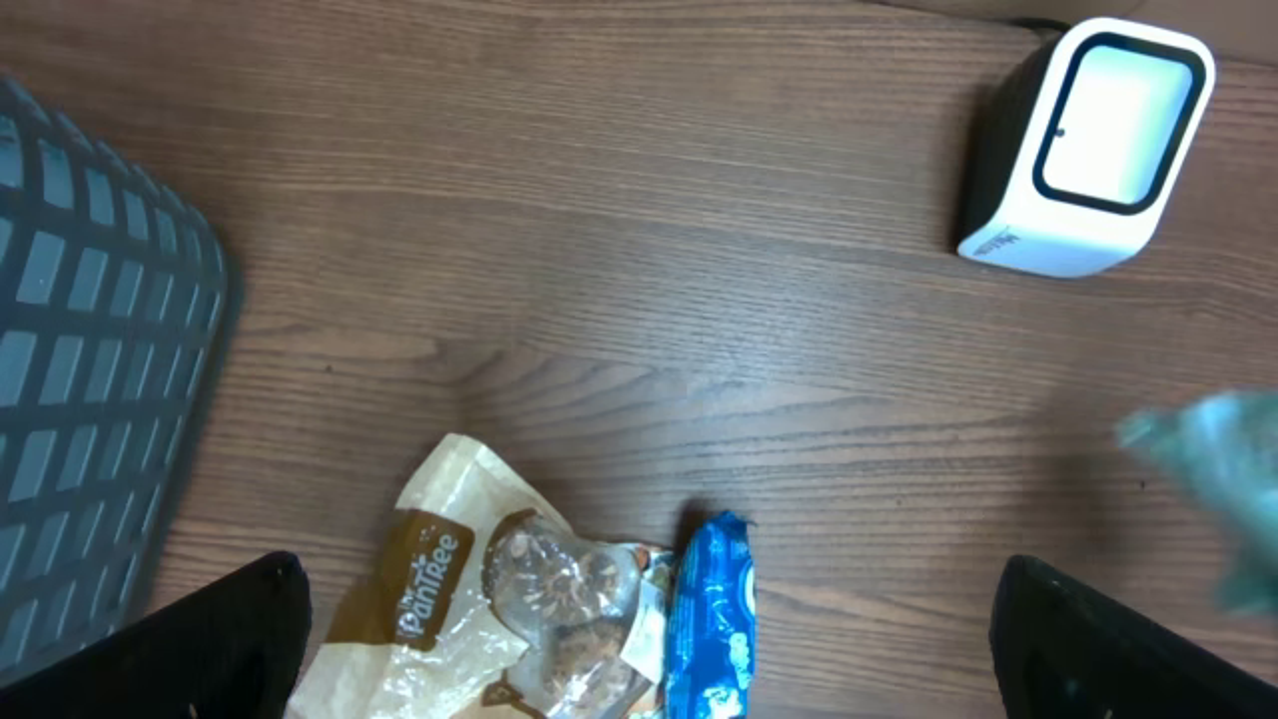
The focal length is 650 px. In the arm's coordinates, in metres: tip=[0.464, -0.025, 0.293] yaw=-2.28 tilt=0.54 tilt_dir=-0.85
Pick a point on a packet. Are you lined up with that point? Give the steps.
Packet: pixel (500, 626)
Where the gripper would land: (598, 455)
Offset right in the image: about -0.052 m
Offset up in the image: about -0.090 m
Image right, in the arm's axes = (cos(yaw), sin(yaw)) = (cos(-2.28), sin(-2.28)) = (-0.651, -0.759)
Image up, in the arm's axes = (-sin(yaw), cos(yaw)) = (0.759, -0.651)
Move = offset right * image right + offset up * image up = -0.052 * (-0.651, -0.759) + (-0.090) * (0.759, -0.651) = (-0.034, 0.098) m
Target = tip + move = (0.464, -0.025) + (-0.034, 0.098) = (0.430, 0.073) m
Length of the move = sqrt((-0.034)^2 + 0.098^2) = 0.104 m
Lined up (within 0.02 m)? 0.104 >= 0.02, so no
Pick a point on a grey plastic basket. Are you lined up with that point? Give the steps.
Grey plastic basket: pixel (116, 276)
Where the gripper would land: (598, 455)
Offset right in the image: about -0.206 m
Offset up in the image: about 0.079 m
Image right, in the arm's axes = (cos(yaw), sin(yaw)) = (cos(-2.28), sin(-2.28)) = (-0.651, -0.759)
Image up, in the arm's axes = (-sin(yaw), cos(yaw)) = (0.759, -0.651)
Move = offset right * image right + offset up * image up = -0.206 * (-0.651, -0.759) + 0.079 * (0.759, -0.651) = (0.194, 0.105) m
Target = tip + move = (0.464, -0.025) + (0.194, 0.105) = (0.658, 0.080) m
Length of the move = sqrt(0.194^2 + 0.105^2) = 0.221 m
Lined up (within 0.02 m)? 0.221 >= 0.02, so no
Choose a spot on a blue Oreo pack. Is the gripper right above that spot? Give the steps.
Blue Oreo pack: pixel (711, 616)
Where the gripper would land: (598, 455)
Offset right in the image: about 0.062 m
Offset up in the image: about -0.083 m
Image right, in the arm's axes = (cos(yaw), sin(yaw)) = (cos(-2.28), sin(-2.28)) = (-0.651, -0.759)
Image up, in the arm's axes = (-sin(yaw), cos(yaw)) = (0.759, -0.651)
Move = offset right * image right + offset up * image up = 0.062 * (-0.651, -0.759) + (-0.083) * (0.759, -0.651) = (-0.103, 0.007) m
Target = tip + move = (0.464, -0.025) + (-0.103, 0.007) = (0.361, -0.018) m
Length of the move = sqrt((-0.103)^2 + 0.007^2) = 0.103 m
Lined up (within 0.02 m)? 0.103 >= 0.02, so no
